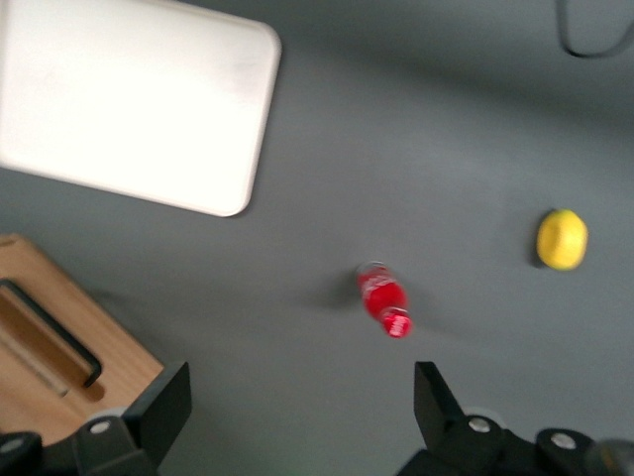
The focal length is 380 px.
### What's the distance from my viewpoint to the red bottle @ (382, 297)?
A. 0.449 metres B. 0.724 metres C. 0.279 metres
A.

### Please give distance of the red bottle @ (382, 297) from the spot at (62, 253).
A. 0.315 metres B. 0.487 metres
B.

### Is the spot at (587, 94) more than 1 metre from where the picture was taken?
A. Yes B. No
B.

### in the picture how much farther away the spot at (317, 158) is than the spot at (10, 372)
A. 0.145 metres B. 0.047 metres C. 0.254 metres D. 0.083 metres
A.

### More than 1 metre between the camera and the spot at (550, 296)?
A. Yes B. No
B.

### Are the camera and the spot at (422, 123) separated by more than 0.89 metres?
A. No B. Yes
A.

